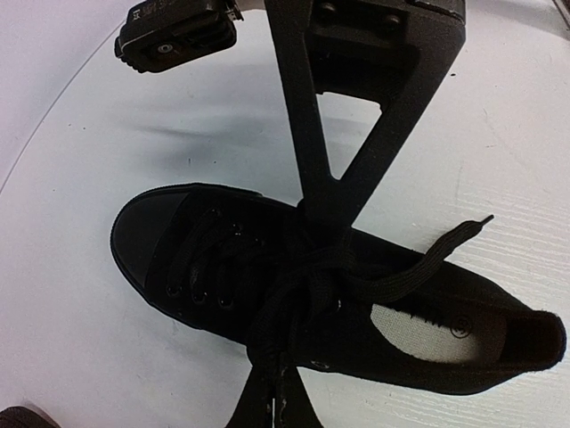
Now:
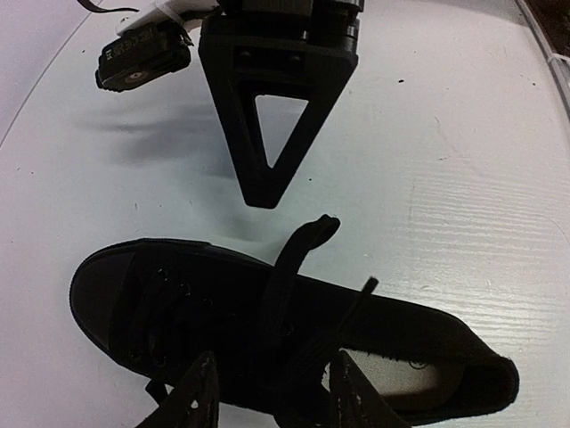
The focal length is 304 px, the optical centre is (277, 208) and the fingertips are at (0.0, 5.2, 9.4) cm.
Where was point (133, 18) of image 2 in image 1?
out of view
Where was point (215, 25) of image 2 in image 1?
out of view
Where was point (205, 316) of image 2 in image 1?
[256, 252]
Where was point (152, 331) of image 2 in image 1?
[197, 265]
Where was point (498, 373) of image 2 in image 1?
[544, 328]
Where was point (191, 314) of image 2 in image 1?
[241, 249]
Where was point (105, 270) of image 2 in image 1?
[154, 208]
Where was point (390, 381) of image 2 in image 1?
[431, 347]
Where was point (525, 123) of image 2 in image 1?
[568, 124]
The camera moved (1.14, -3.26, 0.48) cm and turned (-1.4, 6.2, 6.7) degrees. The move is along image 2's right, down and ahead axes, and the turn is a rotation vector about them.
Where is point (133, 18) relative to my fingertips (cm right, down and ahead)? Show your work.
Match in image 1: out of view, so can't triangulate
Depth ~ 13.0 cm
Right of the camera ~ -7.8 cm
Down from the camera ~ -10.3 cm
From the fingertips = (right, down, depth) - fingertips = (-7.8, -10.3, 13.0) - (0.0, 5.2, 9.4) = (-7.8, -15.5, 3.6) cm
Would closing now pinch that exact spot? no
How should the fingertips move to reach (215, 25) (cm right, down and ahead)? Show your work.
Match in image 1: out of view, so can't triangulate
Depth ~ 10.9 cm
Right of the camera ~ -2.6 cm
Down from the camera ~ -7.6 cm
From the fingertips = (right, down, depth) - fingertips = (-2.6, -7.6, 10.9) - (0.0, 5.2, 9.4) = (-2.6, -12.8, 1.5) cm
Would closing now pinch that exact spot? no
